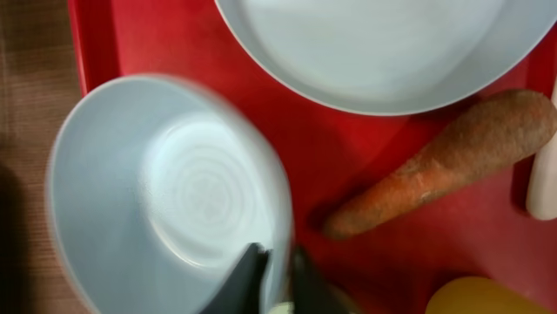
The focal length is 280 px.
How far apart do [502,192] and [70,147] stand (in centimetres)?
23.1

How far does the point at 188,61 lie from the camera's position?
16.4cm

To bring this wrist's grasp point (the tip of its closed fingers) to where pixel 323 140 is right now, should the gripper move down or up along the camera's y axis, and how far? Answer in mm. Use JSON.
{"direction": "up", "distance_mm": 44}

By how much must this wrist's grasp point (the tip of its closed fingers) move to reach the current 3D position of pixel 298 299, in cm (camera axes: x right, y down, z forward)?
(0.5, -0.1, -2.9)

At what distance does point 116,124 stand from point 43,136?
8.8 cm

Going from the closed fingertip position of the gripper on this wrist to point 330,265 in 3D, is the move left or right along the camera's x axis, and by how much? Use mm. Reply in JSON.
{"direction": "right", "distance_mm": 33}

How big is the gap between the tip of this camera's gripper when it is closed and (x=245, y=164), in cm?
6.3

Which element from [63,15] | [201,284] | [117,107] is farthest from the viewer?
[63,15]

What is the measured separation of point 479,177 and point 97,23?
8.71 inches

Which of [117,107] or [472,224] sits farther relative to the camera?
[472,224]

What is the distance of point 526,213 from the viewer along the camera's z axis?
6.63 inches

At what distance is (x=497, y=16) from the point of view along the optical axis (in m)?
0.150

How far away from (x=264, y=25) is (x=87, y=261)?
14.8cm

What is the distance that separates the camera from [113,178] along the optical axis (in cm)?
14.2

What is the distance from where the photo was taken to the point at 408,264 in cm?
17.5

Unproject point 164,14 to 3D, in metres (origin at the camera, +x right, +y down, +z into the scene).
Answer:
(-0.066, -0.082, 0.161)

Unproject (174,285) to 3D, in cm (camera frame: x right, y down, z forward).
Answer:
(-5.3, 6.5, 14.3)

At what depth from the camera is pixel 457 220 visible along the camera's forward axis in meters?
0.170

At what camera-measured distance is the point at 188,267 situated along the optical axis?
0.150 metres

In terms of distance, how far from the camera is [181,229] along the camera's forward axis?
153 mm

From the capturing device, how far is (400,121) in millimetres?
164

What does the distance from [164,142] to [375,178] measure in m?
0.121

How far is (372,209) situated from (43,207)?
0.669 ft

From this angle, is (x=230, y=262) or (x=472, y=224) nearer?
(x=230, y=262)

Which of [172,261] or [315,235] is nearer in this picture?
[172,261]

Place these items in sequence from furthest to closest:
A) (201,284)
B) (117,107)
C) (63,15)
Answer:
(63,15)
(201,284)
(117,107)

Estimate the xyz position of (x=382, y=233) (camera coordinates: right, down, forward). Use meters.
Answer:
(0.063, 0.046, 0.173)
